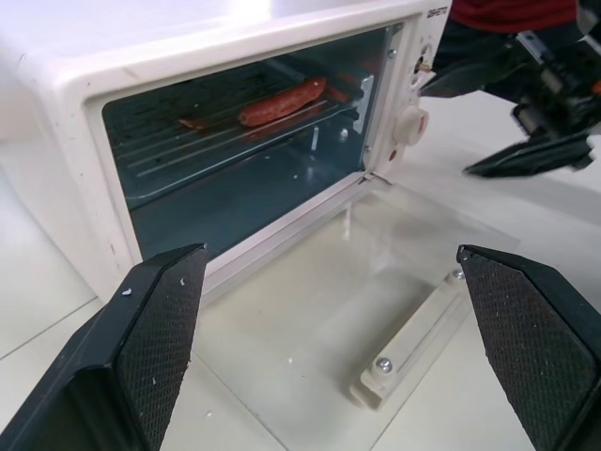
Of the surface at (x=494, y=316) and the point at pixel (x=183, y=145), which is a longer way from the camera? the point at pixel (x=183, y=145)
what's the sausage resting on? a wire rack
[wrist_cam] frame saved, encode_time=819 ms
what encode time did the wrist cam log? The logged encode time was 819 ms.
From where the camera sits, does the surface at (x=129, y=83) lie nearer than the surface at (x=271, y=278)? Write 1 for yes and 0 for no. 1
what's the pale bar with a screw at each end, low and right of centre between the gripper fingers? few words the door's handle
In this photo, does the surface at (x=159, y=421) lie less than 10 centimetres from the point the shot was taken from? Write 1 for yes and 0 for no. 1
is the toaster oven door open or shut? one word open
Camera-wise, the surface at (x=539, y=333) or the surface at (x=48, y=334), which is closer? the surface at (x=539, y=333)
